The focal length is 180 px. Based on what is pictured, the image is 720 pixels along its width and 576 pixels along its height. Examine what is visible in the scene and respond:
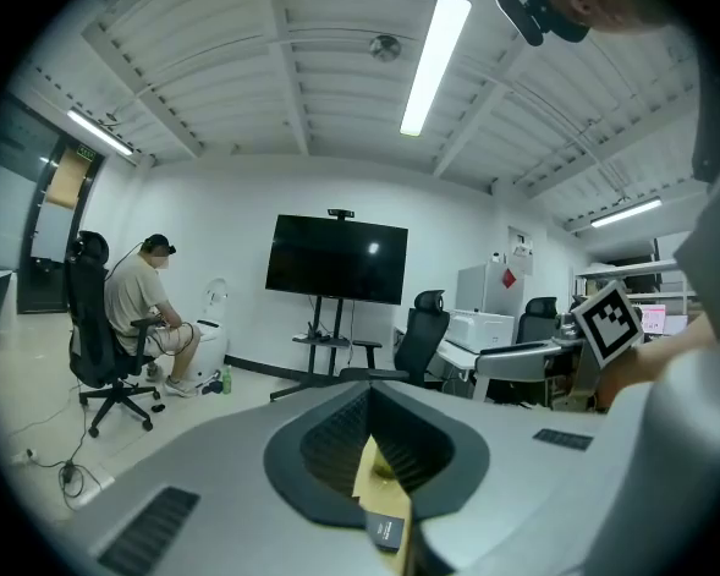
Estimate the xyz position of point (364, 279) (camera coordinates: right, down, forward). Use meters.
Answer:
(0.054, -0.095, 2.025)

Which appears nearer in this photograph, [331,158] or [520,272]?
[520,272]

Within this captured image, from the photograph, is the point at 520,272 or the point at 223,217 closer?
the point at 520,272

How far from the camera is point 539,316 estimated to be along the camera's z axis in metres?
1.493

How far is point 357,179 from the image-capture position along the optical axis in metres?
2.670

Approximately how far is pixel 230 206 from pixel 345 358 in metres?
2.981

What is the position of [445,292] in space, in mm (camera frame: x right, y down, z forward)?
(1295, 72, 2611)

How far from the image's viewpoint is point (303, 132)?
86.60 inches

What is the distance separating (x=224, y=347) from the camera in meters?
2.328

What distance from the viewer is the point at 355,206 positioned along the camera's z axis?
263.4cm

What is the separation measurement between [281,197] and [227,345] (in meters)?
2.380

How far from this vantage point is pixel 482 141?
1979 mm

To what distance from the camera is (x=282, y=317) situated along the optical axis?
2.469 m

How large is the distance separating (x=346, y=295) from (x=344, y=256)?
1.435 ft

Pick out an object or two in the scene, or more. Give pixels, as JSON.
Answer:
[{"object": "dark box", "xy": [388, 530]}]

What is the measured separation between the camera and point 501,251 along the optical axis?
2.511 metres

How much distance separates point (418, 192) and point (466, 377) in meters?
2.755

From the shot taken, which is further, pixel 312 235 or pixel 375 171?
pixel 375 171
